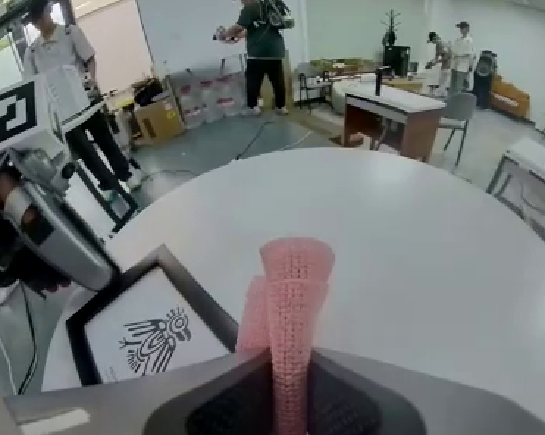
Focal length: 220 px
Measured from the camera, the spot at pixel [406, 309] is 13 centimeters away.
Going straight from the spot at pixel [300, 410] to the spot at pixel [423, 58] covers 605 centimeters.
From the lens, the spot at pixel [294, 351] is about 7 centimeters away.
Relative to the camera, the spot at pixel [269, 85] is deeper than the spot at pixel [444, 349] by 296 centimeters.
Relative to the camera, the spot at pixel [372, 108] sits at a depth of 134 centimeters.
